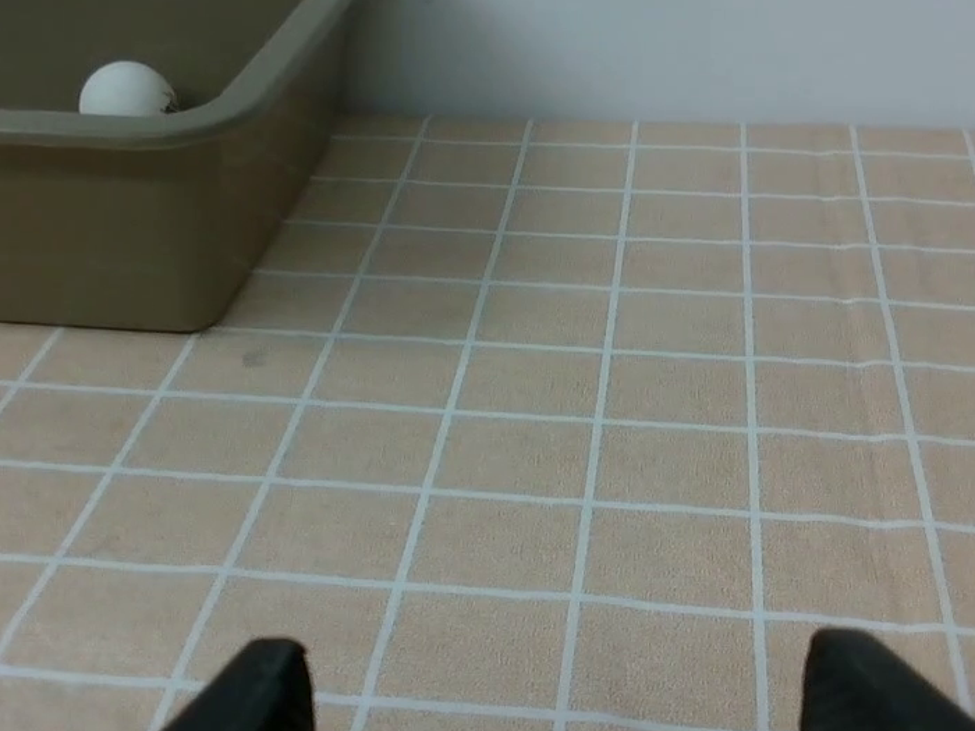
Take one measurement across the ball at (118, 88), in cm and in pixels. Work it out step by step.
Physical span ~ 3.7 cm
Edge pixels: (82, 88), (172, 88)
Apparent span = 172 - 82 = 90 px
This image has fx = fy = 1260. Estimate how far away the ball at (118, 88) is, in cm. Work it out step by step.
Depth = focal length * physical span / apparent span = 1260 * 3.7 / 90 = 51.8 cm
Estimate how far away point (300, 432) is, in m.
0.396
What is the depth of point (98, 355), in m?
0.432
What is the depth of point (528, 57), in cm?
57.3
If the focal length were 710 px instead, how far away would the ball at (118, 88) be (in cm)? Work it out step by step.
Depth = focal length * physical span / apparent span = 710 * 3.7 / 90 = 29.2 cm
